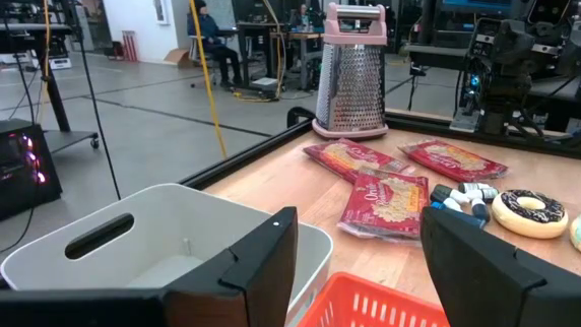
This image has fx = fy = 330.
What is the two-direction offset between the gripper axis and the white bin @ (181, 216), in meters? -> 0.152 m to the left, 0.104 m down
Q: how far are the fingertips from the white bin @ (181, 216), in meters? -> 0.259 m
